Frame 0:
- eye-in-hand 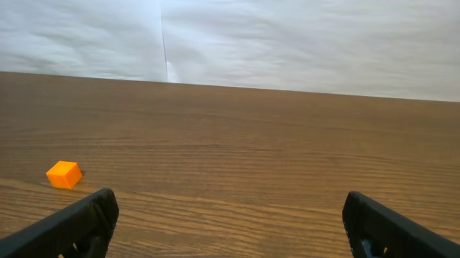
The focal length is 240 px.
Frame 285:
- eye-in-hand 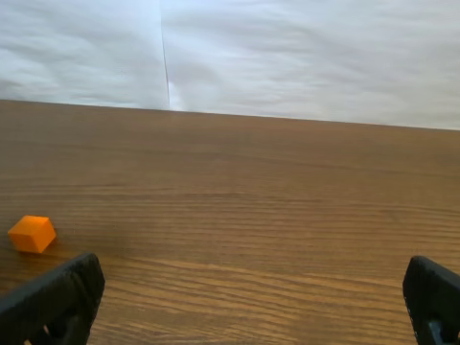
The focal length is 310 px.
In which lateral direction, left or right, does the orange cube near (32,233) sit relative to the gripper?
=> left
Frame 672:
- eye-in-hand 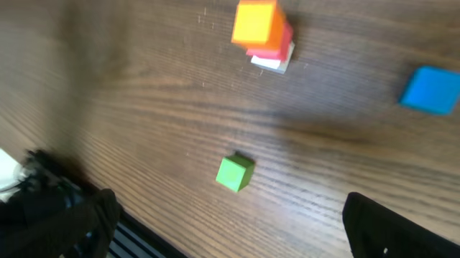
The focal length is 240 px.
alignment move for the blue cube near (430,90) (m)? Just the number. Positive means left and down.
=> [-0.130, -0.025]
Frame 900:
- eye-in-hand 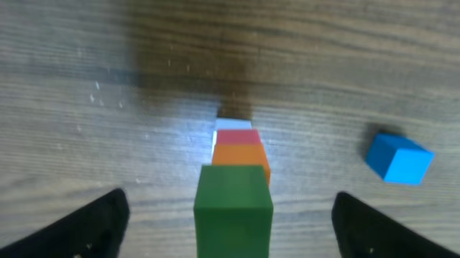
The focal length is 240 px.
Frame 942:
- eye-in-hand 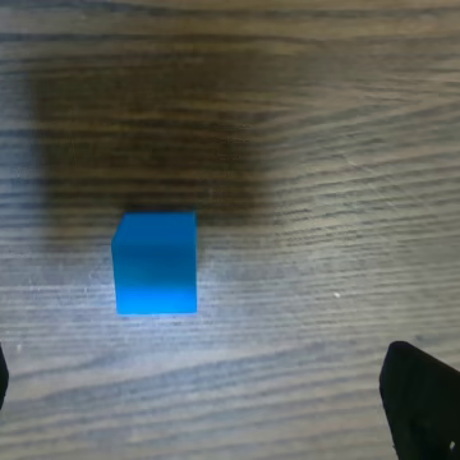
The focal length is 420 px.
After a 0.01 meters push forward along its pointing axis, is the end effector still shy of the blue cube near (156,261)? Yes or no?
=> Yes
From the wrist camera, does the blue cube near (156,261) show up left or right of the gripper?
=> left
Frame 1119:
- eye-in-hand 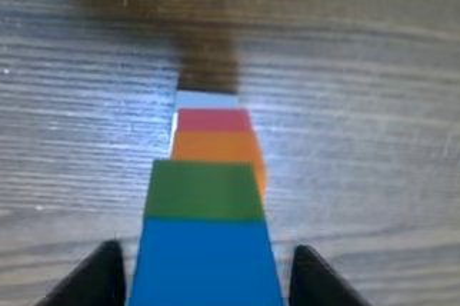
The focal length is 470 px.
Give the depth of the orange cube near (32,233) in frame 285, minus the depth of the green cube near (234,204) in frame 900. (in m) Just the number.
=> 0.233
